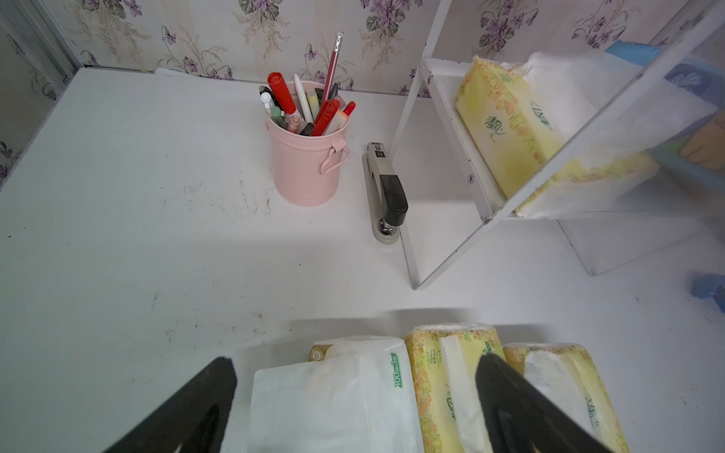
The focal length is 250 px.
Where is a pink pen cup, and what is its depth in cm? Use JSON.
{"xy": [308, 159], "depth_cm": 28.4}
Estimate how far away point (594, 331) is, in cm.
33.5
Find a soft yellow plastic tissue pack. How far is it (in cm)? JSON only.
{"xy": [477, 337], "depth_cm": 25.9}
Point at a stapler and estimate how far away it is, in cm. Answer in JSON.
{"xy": [386, 200], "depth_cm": 31.2}
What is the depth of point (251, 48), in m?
0.453
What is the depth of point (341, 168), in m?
0.402
